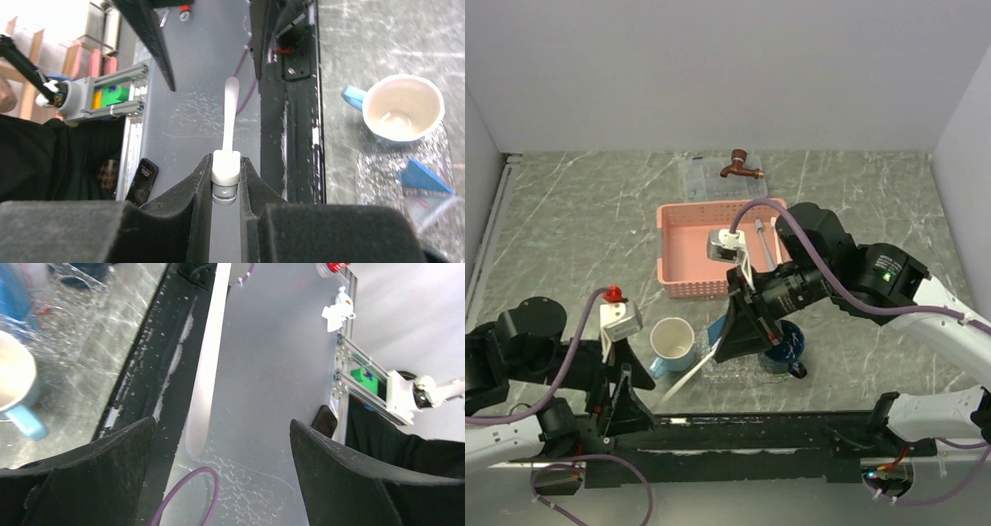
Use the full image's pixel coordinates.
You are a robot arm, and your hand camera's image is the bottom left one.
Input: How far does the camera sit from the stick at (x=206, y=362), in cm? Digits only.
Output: 13.2
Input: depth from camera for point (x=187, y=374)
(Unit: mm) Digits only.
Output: 426
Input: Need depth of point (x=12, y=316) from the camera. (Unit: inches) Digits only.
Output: 9.6
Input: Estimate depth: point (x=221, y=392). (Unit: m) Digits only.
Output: 0.461
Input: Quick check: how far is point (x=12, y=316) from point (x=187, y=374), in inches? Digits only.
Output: 9.4
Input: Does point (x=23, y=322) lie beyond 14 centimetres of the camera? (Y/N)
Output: Y
